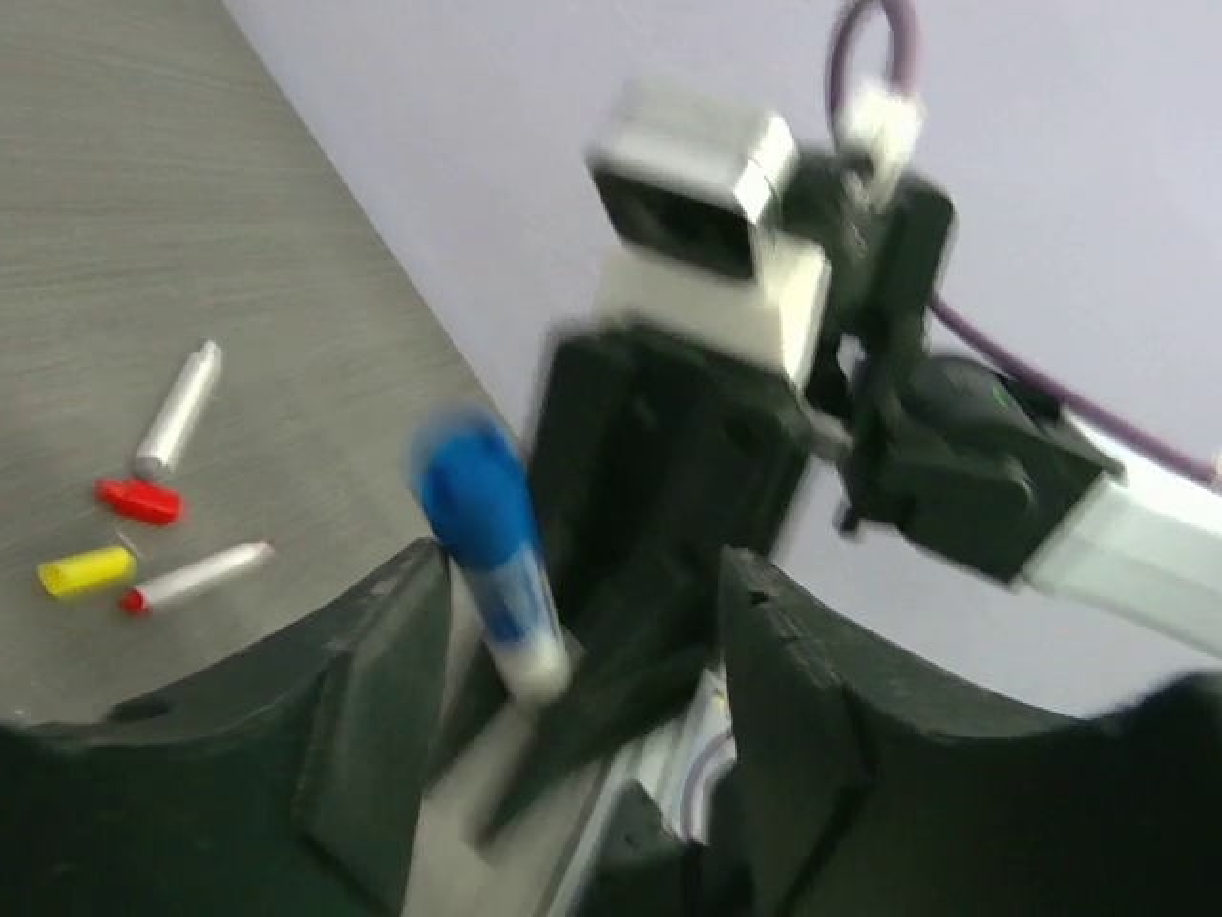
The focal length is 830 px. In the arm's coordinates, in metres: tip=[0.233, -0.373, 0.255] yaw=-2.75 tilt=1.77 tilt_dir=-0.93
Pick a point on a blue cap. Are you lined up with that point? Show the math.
Blue cap: at (478, 507)
Going straight down, the gripper lands at: (519, 604)
Error right in the picture ≈ -0.023 m
Error up in the picture ≈ -0.007 m (as if seen from straight overhead; perspective puts the point's pixel above the landing spot)
Picture right, in the arm's axes = (cos(yaw), sin(yaw)) = (cos(-2.75), sin(-2.75)) = (-0.924, -0.382)
Picture up, in the arm's axes = (-sin(yaw), cos(yaw)) = (0.382, -0.924)
Move = error right × picture right + error up × picture up = -0.023 × (-0.924, -0.382) + (-0.007) × (0.382, -0.924) = (0.019, 0.015) m
Target = tip + move = (0.233, -0.373) + (0.019, 0.015) = (0.252, -0.358) m
Length of the move = √(0.019² + 0.015²) = 0.024 m
Lined up (within 0.02 m)? 0.024 ≥ 0.02, so no
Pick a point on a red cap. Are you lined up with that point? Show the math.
Red cap: at (142, 501)
Going straight down, the gripper lands at: (519, 604)
Error right in the picture ≈ -0.044 m
Error up in the picture ≈ 0.173 m
Picture right, in the arm's axes = (cos(yaw), sin(yaw)) = (cos(-2.75), sin(-2.75)) = (-0.924, -0.382)
Picture up, in the arm's axes = (-sin(yaw), cos(yaw)) = (0.382, -0.924)
Move = error right × picture right + error up × picture up = -0.044 × (-0.924, -0.382) + 0.173 × (0.382, -0.924) = (0.107, -0.143) m
Target = tip + move = (0.233, -0.373) + (0.107, -0.143) = (0.340, -0.516) m
Length of the move = √(0.107² + (-0.143)²) = 0.179 m
Lined up (within 0.02 m)? 0.179 ≥ 0.02, so no
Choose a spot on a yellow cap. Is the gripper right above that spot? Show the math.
Yellow cap: at (86, 570)
Going straight down, the gripper lands at: (519, 604)
Error right in the picture ≈ -0.044 m
Error up in the picture ≈ 0.132 m
Picture right, in the arm's axes = (cos(yaw), sin(yaw)) = (cos(-2.75), sin(-2.75)) = (-0.924, -0.382)
Picture up, in the arm's axes = (-sin(yaw), cos(yaw)) = (0.382, -0.924)
Move = error right × picture right + error up × picture up = -0.044 × (-0.924, -0.382) + 0.132 × (0.382, -0.924) = (0.091, -0.105) m
Target = tip + move = (0.233, -0.373) + (0.091, -0.105) = (0.324, -0.478) m
Length of the move = √(0.091² + (-0.105)²) = 0.139 m
Lined up (within 0.02 m)? 0.139 ≥ 0.02, so no
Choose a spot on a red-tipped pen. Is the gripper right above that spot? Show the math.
Red-tipped pen: at (197, 575)
Going straight down, the gripper lands at: (519, 604)
Error right in the picture ≈ -0.007 m
Error up in the picture ≈ 0.164 m
Picture right, in the arm's axes = (cos(yaw), sin(yaw)) = (cos(-2.75), sin(-2.75)) = (-0.924, -0.382)
Picture up, in the arm's axes = (-sin(yaw), cos(yaw)) = (0.382, -0.924)
Move = error right × picture right + error up × picture up = -0.007 × (-0.924, -0.382) + 0.164 × (0.382, -0.924) = (0.069, -0.149) m
Target = tip + move = (0.233, -0.373) + (0.069, -0.149) = (0.302, -0.522) m
Length of the move = √(0.069² + (-0.149)²) = 0.164 m
Lined up (within 0.02 m)? 0.164 ≥ 0.02, so no
